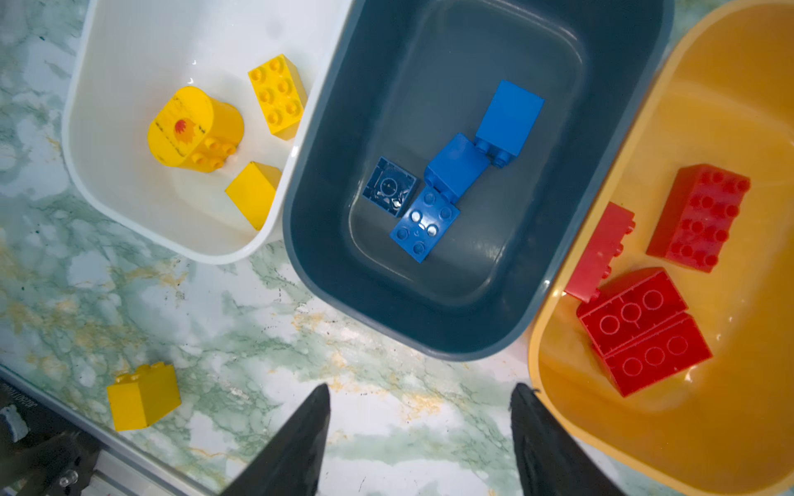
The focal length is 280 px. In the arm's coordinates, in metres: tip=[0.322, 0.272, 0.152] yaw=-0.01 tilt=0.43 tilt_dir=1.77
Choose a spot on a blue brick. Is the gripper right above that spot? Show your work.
Blue brick: pixel (431, 214)
Where the gripper would land: (429, 301)
Gap right in the picture: about 0.001 m
Gap up in the picture: about 0.064 m
Picture right, in the arm's axes = (cos(yaw), sin(yaw)) = (cos(-0.01), sin(-0.01)) = (1.000, -0.010)
Picture up, in the arm's axes = (-sin(yaw), cos(yaw)) = (0.010, 1.000)
Move = gap right * picture right + gap up * picture up = 0.001 * (1.000, -0.010) + 0.064 * (0.010, 1.000) = (0.002, 0.064) m
Target = tip + move = (0.322, 0.272) + (0.002, 0.064) = (0.324, 0.336) m
Length of the move = sqrt(0.002^2 + 0.064^2) = 0.064 m
Lined up (within 0.02 m)? 0.064 >= 0.02, so no
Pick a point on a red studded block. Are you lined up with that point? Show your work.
Red studded block: pixel (707, 193)
Where the gripper would land: (429, 301)
Gap right in the picture: about 0.185 m
Gap up in the picture: about 0.076 m
Picture right, in the arm's axes = (cos(yaw), sin(yaw)) = (cos(-0.01), sin(-0.01)) = (1.000, -0.010)
Picture up, in the arm's axes = (-sin(yaw), cos(yaw)) = (0.010, 1.000)
Move = gap right * picture right + gap up * picture up = 0.185 * (1.000, -0.010) + 0.076 * (0.010, 1.000) = (0.186, 0.074) m
Target = tip + move = (0.322, 0.272) + (0.186, 0.074) = (0.508, 0.346) m
Length of the move = sqrt(0.186^2 + 0.074^2) = 0.200 m
Lined up (within 0.02 m)? 0.200 >= 0.02, so no
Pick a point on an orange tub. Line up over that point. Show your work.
Orange tub: pixel (704, 431)
Where the gripper would land: (429, 301)
Gap right in the picture: about 0.188 m
Gap up in the picture: about -0.077 m
Picture right, in the arm's axes = (cos(yaw), sin(yaw)) = (cos(-0.01), sin(-0.01)) = (1.000, -0.010)
Picture up, in the arm's axes = (-sin(yaw), cos(yaw)) = (0.010, 1.000)
Move = gap right * picture right + gap up * picture up = 0.188 * (1.000, -0.010) + (-0.077) * (0.010, 1.000) = (0.187, -0.079) m
Target = tip + move = (0.322, 0.272) + (0.187, -0.079) = (0.509, 0.193) m
Length of the move = sqrt(0.187^2 + (-0.079)^2) = 0.203 m
Lined up before moving (within 0.02 m)? 0.203 >= 0.02, so no
